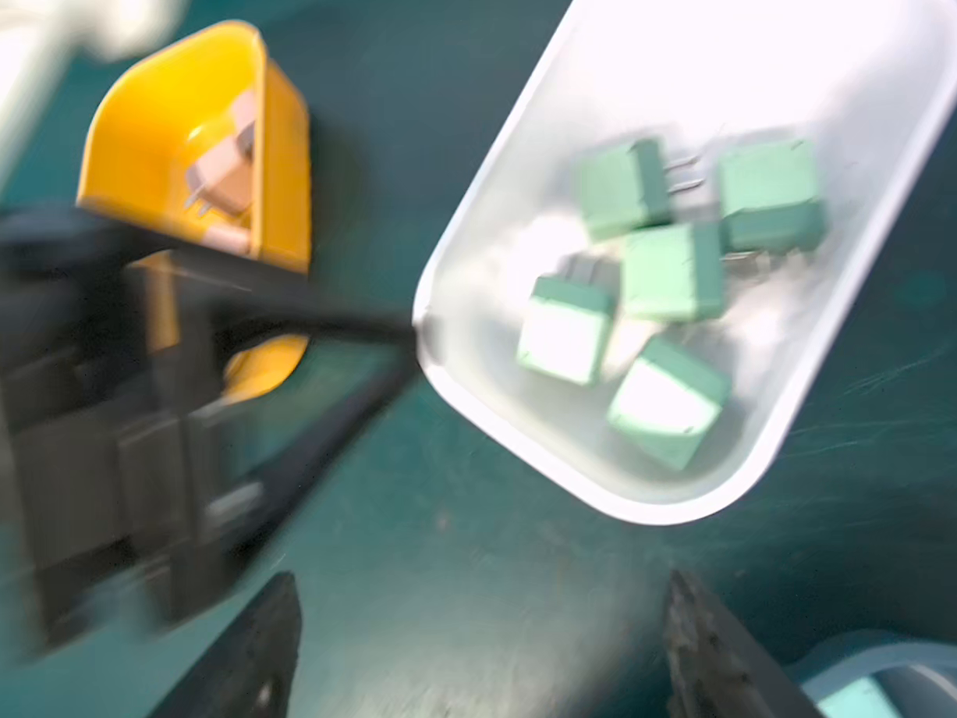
lateral correction for the yellow bin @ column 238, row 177 (m; positive means left) ... 0.171
jaw tips to the yellow bin forward along the approach axis (m) ... 0.311
